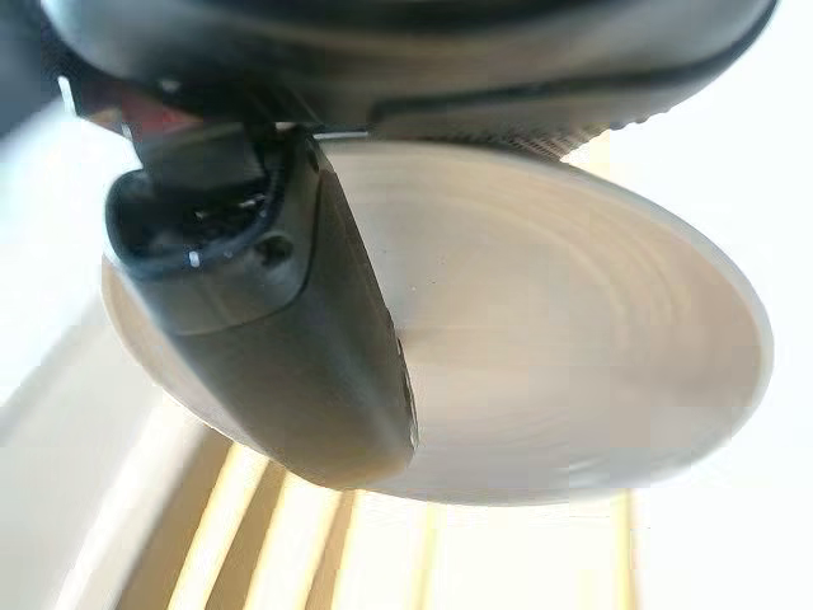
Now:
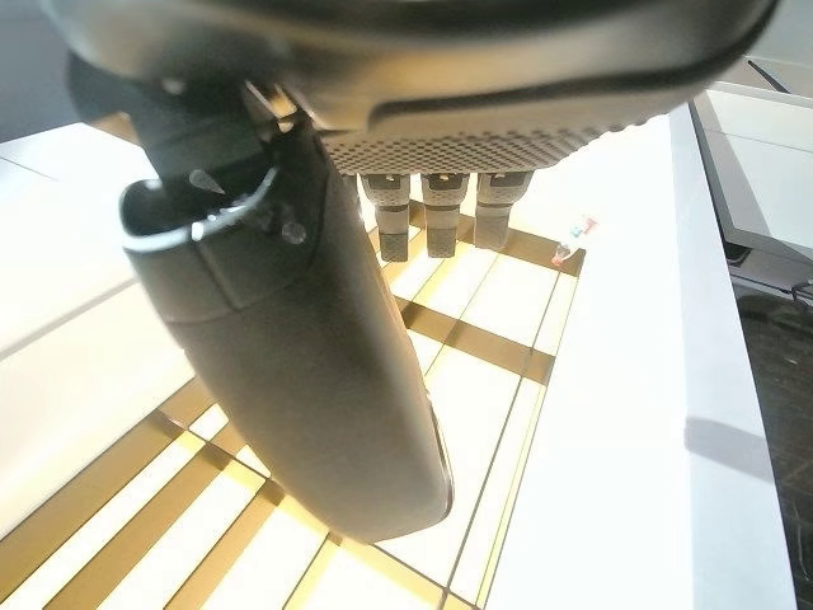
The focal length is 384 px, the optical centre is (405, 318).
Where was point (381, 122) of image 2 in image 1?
on the gripper
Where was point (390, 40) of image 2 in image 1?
on the gripper
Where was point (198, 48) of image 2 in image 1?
on the gripper
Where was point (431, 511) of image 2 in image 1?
moved
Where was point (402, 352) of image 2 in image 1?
moved
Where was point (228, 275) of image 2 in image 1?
on the gripper
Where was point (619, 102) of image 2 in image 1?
on the gripper
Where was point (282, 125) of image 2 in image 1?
on the gripper
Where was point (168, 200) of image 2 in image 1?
on the gripper
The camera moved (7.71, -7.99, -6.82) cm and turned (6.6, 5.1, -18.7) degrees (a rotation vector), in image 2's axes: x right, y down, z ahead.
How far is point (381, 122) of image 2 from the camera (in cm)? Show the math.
Match in image 1: it moves with the camera, so can't triangulate
Estimated depth ≈ 6.1 cm
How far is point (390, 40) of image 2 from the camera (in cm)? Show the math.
Match in image 1: it moves with the camera, so can't triangulate
Estimated depth ≈ 4.5 cm
